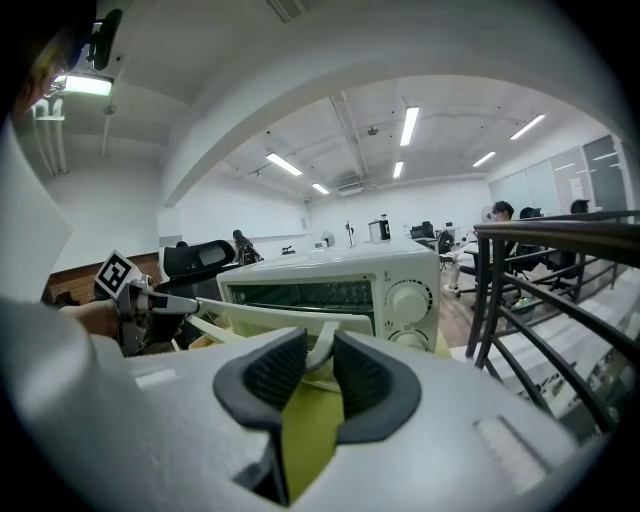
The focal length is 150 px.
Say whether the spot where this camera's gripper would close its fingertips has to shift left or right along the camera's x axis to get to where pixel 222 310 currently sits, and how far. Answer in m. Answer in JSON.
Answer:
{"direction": "left", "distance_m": 0.134}

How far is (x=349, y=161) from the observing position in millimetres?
4219

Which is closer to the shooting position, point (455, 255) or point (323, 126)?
point (455, 255)

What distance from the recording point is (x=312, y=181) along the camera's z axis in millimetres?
4835

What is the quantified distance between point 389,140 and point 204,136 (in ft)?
13.81

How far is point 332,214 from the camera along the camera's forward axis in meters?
6.11

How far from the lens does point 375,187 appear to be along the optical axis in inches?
216.19

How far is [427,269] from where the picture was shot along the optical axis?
144 mm

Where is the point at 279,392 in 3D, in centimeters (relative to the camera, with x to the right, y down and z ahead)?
(-2.4, 8.2, 6.9)

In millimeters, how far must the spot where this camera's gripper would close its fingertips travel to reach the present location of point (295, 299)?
436

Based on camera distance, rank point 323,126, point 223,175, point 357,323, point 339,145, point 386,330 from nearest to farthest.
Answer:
point 357,323, point 386,330, point 323,126, point 223,175, point 339,145

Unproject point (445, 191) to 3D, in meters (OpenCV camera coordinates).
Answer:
(4.895, -2.468, 4.620)

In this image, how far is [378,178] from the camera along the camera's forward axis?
5211 mm

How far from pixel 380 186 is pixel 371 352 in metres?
6.50

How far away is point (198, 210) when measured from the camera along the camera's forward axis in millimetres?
2446

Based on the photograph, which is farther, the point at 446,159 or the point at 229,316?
the point at 446,159

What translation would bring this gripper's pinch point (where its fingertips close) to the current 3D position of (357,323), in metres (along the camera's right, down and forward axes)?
(0.039, 0.007, 0.015)

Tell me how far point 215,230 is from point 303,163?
2927mm

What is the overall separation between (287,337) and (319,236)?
6.24m

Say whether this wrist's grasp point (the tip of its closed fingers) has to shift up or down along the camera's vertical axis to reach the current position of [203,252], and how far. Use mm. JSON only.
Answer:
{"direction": "up", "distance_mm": 64}

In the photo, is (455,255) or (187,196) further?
(187,196)

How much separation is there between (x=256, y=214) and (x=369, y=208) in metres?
4.17

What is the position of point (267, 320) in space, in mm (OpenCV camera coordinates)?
(-57, 72, 150)

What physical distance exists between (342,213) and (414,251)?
6.13 metres

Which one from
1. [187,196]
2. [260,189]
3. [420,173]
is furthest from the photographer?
[420,173]

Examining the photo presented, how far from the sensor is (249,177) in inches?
138.29

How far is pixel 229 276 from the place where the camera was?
0.982 feet
